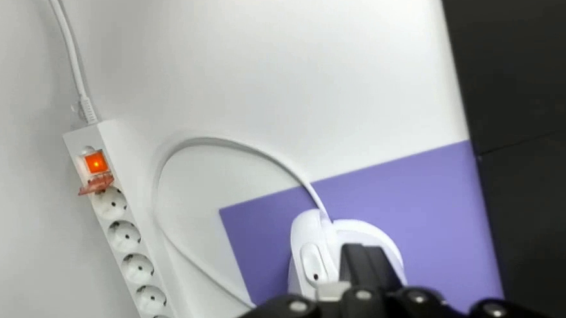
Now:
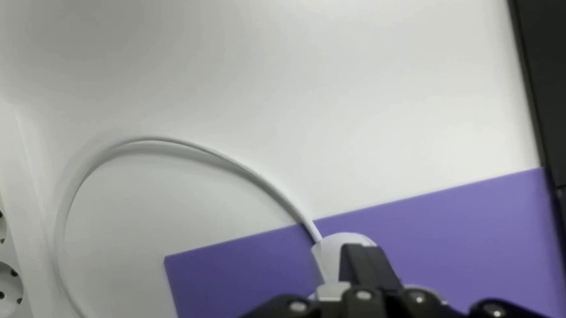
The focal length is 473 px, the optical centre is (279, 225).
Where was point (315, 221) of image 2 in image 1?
[311, 183]
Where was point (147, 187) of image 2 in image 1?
[203, 166]
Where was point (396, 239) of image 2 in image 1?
[366, 196]
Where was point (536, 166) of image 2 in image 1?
[465, 138]
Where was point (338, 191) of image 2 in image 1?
[326, 163]
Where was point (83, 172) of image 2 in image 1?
[164, 159]
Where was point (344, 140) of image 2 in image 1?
[328, 129]
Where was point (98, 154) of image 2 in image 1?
[172, 148]
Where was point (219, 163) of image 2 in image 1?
[247, 149]
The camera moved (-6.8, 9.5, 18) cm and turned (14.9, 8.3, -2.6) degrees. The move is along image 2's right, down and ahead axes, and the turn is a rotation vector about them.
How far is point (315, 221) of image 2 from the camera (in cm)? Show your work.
Match in image 1: (311, 183)
Lens distortion: small
With the camera's turn undone = (311, 183) rotated by (-14.9, -8.3, 2.6) degrees = (241, 307)
Shift in y = 307 − 221 = 86 px
Pixels from centre = 307 − 225 = 82 px
Depth = (focal length × move down − pixels from centre × move ahead) / shift = (473 × 9.5 − 82 × 18) / 86 = (4493.5 − 1476) / 86 = 3017.5 / 86 = 35.1 cm
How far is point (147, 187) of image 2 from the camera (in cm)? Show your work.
Match in image 1: (203, 166)
Lens distortion: small
With the camera's turn undone = (203, 166) rotated by (-14.9, -8.3, 2.6) degrees = (130, 285)
Shift in y = 285 − 187 = 98 px
Pixels from centre = 285 − 225 = 60 px
Depth = (focal length × move down − pixels from centre × move ahead) / shift = (473 × 9.5 − 60 × 18) / 98 = (4493.5 − 1080) / 98 = 3413.5 / 98 = 34.8 cm
